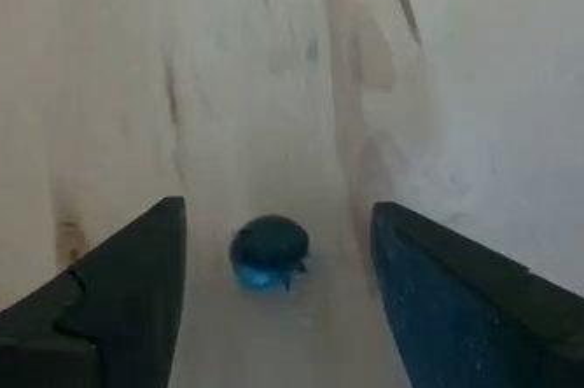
Give me the depth of the dark berry at pixel 270,252. [cm] Number only.
11.0
For a two-finger grasp, how wide is the dark berry at pixel 270,252 in cm? Number only.
1.5
